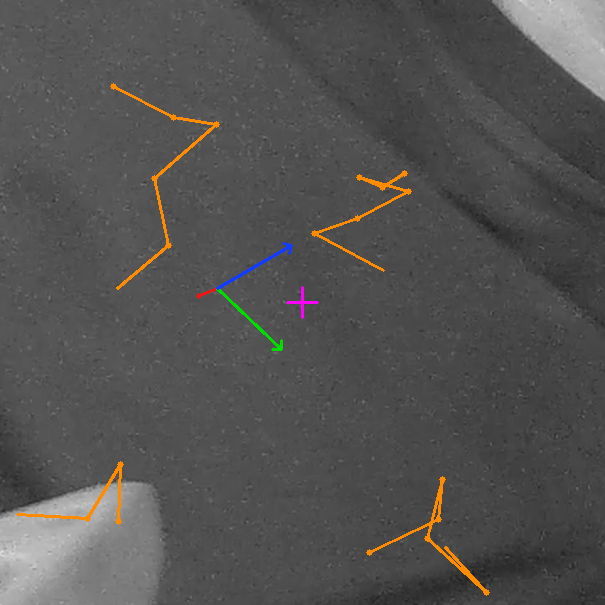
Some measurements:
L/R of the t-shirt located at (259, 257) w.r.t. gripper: Left.
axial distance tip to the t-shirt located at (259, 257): 4 inches.
